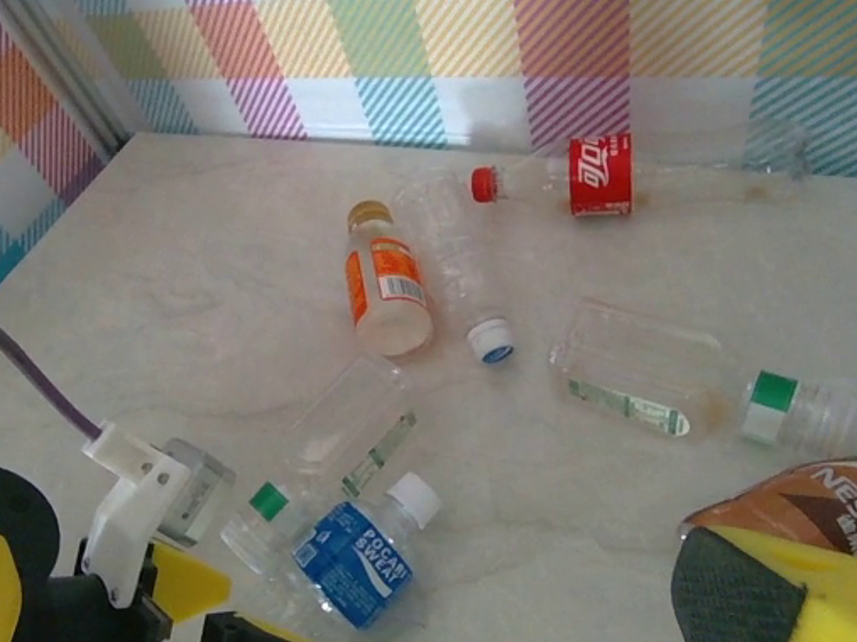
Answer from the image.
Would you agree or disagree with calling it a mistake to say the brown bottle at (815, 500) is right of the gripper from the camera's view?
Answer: Disagree.
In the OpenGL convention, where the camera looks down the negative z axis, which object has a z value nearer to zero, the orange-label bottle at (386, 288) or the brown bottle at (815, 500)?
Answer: The brown bottle.
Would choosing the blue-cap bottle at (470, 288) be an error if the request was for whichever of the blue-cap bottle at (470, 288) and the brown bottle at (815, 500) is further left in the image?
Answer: No.
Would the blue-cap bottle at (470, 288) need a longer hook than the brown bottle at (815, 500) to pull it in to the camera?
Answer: Yes.
